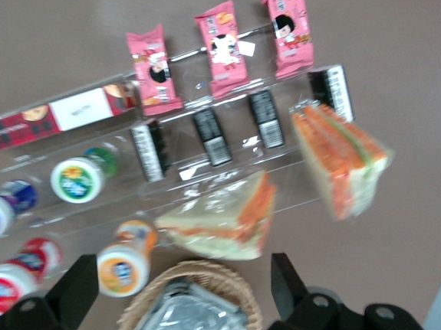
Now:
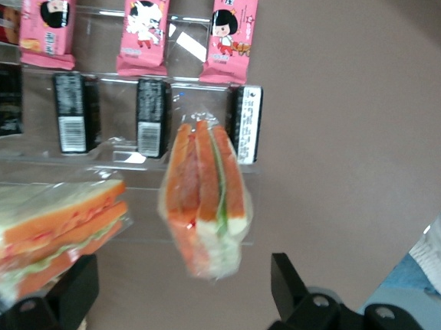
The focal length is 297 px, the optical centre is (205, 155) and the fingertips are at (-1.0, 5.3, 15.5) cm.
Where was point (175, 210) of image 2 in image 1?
[334, 169]
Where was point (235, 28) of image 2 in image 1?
[293, 25]
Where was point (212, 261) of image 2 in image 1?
[355, 201]
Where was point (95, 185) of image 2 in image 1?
[251, 178]
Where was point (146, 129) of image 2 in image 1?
[267, 128]
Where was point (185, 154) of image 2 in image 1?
[311, 133]
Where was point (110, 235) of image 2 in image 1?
[273, 208]
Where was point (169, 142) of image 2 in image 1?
[283, 131]
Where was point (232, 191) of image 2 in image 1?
[365, 142]
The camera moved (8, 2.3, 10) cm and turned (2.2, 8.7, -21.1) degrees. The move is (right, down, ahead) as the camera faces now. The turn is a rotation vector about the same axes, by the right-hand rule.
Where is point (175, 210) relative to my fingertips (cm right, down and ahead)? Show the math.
Match in image 1: (334, 169)
Lens distortion: small
Corrected for the turn = (334, 169) rotated by (-2.2, -8.7, 21.1) degrees = (270, 215)
Shift in x = 270 - 175 = 95 px
Pixels from centre = 270 - 205 = 65 px
Depth = (focal length × move right - pixels from centre × move ahead) / shift = (297 × 8 - 65 × 10) / 95 = (2376 - 650) / 95 = 1726 / 95 = 18.2 cm
Right of the camera = (x - centre x) × depth / focal length = (175 - 205) × 18.2 / 297 = -1.8 cm
Down from the camera = (y - centre y) × depth / focal length = (210 - 155) × 18.2 / 297 = 3.4 cm
From the fingertips = (right, down, depth) - fingertips = (-1.8, 3.4, 18.2) - (-1.0, 5.3, 15.5) = (-0.8, -1.9, 2.7) cm
Would the fingertips close on that exact spot? no
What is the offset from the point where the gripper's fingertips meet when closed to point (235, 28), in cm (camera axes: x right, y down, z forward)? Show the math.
Match in image 1: (293, 25)
Lens distortion: small
Corrected for the turn = (293, 25) rotated by (-2.2, -8.7, 21.1) degrees = (282, 73)
Shift in x = 282 - 235 = 47 px
Pixels from centre = 282 - 205 = 77 px
Depth = (focal length × move right - pixels from centre × move ahead) / shift = (297 × 8 - 77 × 10) / 47 = (2376 - 770) / 47 = 1606 / 47 = 34.2 cm
Right of the camera = (x - centre x) × depth / focal length = (235 - 205) × 34.2 / 297 = 3.5 cm
Down from the camera = (y - centre y) × depth / focal length = (28 - 155) × 34.2 / 297 = -14.6 cm
From the fingertips = (right, down, depth) - fingertips = (3.5, -14.6, 34.2) - (-1.0, 5.3, 15.5) = (4.5, -19.9, 18.7) cm
Would the fingertips close on that exact spot? no
